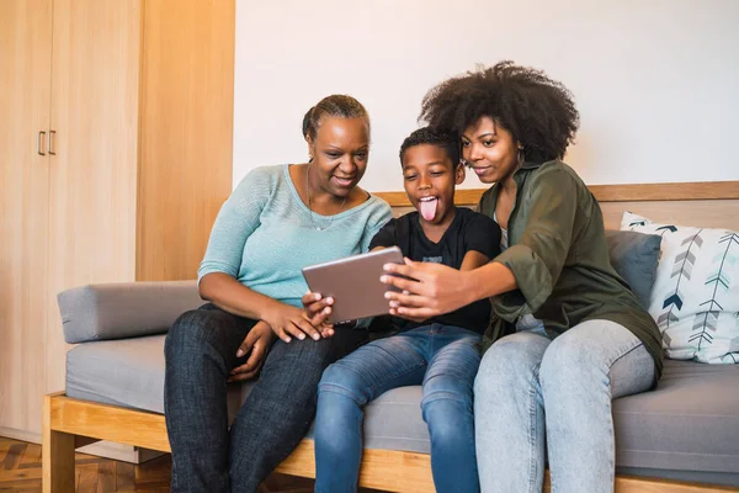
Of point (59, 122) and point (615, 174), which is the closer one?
point (615, 174)

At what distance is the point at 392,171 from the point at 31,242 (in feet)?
4.22

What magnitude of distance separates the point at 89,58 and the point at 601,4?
165 centimetres

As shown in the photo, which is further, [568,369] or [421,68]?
[421,68]

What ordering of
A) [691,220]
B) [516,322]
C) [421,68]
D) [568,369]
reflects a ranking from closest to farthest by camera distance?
[568,369] < [516,322] < [691,220] < [421,68]

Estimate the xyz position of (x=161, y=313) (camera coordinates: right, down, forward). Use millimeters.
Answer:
(-566, 183, 1716)

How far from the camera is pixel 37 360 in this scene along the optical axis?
2.18 meters

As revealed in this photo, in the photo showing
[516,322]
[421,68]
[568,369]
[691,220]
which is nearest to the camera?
[568,369]

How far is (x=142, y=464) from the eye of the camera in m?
1.99

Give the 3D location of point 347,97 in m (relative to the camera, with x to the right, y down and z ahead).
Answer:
(-0.05, -0.37, 1.57)

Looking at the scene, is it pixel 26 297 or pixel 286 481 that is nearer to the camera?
pixel 286 481

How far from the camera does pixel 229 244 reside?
1504mm

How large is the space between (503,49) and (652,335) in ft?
3.73

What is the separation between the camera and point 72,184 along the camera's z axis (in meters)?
2.14

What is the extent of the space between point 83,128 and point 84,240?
0.38m

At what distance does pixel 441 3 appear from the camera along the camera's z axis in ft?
6.81

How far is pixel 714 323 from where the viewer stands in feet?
4.61

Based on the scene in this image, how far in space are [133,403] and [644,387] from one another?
3.56 ft

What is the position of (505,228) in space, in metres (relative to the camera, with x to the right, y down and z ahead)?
(0.32, -0.04, 1.47)

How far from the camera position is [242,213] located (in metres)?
1.52

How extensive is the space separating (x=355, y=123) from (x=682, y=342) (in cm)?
91

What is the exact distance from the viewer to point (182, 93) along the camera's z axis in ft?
7.28

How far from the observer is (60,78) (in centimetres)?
217
